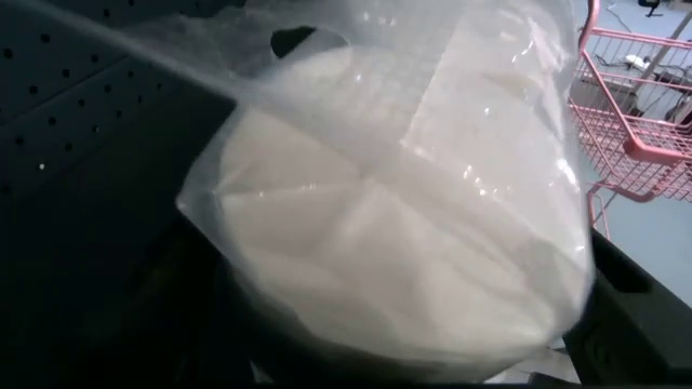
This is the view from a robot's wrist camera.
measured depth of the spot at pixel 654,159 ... 594 mm
